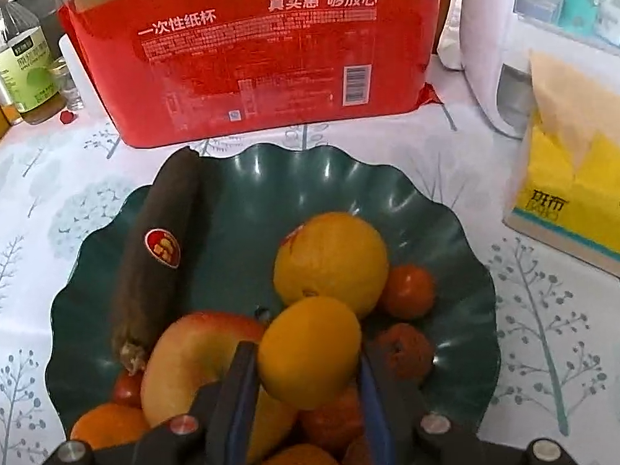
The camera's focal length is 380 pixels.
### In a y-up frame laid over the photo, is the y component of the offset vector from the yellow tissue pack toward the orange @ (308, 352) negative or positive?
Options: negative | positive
negative

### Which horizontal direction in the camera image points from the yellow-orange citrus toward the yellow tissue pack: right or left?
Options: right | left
right

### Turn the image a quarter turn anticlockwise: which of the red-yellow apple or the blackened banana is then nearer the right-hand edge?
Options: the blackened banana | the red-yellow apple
the red-yellow apple

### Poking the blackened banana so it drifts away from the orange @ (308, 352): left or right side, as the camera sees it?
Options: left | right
right

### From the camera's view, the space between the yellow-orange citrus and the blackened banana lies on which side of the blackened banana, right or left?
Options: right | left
right

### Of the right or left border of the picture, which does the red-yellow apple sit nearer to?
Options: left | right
left

